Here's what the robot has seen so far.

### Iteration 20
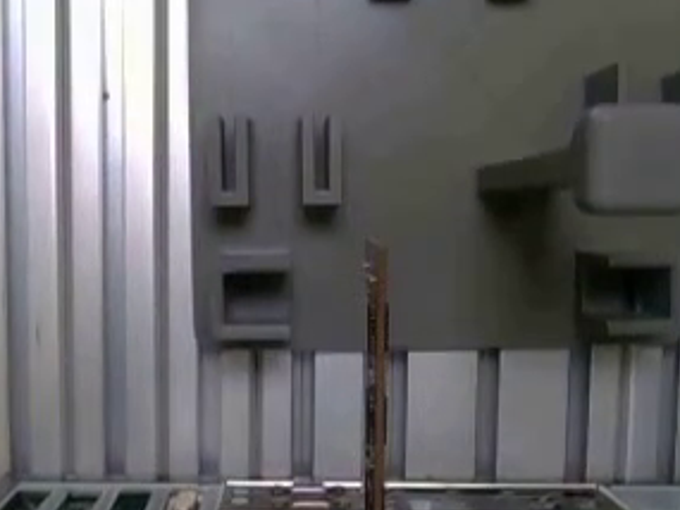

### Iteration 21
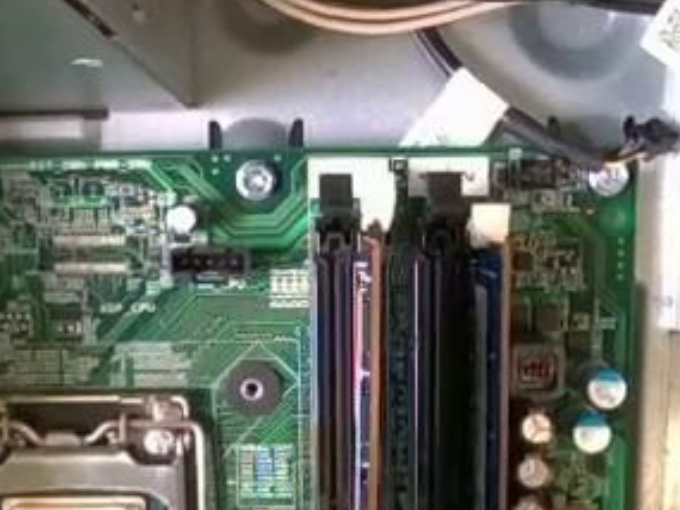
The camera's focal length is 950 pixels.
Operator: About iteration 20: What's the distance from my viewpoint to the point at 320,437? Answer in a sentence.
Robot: The depth is 0.395 meters.
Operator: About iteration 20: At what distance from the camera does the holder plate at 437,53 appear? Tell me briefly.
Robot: 0.386 meters.
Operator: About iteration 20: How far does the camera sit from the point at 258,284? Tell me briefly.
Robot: Depth: 0.370 meters.
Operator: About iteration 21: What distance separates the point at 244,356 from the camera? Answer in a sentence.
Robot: The point at 244,356 sits about 0.195 meters away.
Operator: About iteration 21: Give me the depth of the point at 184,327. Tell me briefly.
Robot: Maybe 0.194 meters.
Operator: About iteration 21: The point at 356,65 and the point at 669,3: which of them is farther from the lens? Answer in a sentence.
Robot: It would be the point at 356,65.
